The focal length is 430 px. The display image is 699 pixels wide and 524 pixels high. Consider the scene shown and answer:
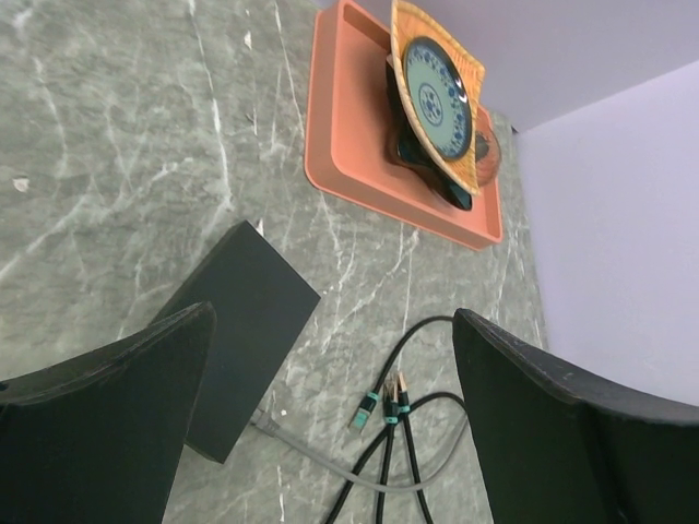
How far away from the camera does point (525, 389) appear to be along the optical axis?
0.284 feet

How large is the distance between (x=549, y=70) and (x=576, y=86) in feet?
0.274

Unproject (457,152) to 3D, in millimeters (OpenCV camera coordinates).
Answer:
(138, -142, 539)

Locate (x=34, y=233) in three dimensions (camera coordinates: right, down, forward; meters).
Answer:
(-0.200, -0.020, 0.270)

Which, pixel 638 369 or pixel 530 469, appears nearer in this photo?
pixel 530 469

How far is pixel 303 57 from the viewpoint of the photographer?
47.0 centimetres

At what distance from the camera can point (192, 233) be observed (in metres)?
0.344

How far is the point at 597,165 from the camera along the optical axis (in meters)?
0.765

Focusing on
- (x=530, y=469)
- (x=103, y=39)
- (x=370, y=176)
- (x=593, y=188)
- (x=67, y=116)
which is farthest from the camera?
(x=593, y=188)

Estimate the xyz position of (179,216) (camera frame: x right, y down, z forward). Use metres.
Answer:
(-0.134, -0.038, 0.339)

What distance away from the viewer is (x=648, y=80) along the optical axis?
0.711m

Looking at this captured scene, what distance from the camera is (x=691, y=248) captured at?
0.665 meters

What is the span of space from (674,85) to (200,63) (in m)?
0.738

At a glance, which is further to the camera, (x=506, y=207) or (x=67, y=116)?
(x=506, y=207)

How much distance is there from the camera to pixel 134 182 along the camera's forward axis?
0.319m

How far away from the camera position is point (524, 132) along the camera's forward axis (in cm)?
86.6

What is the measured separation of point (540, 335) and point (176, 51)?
703mm

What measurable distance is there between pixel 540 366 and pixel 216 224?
1.030 feet

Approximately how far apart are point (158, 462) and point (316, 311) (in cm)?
30.8

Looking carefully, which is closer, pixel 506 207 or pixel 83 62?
pixel 83 62

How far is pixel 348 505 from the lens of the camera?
40.0cm

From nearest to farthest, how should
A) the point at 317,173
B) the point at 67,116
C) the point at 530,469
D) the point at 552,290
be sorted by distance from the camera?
1. the point at 530,469
2. the point at 67,116
3. the point at 317,173
4. the point at 552,290

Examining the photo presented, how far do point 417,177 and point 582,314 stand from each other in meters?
0.458
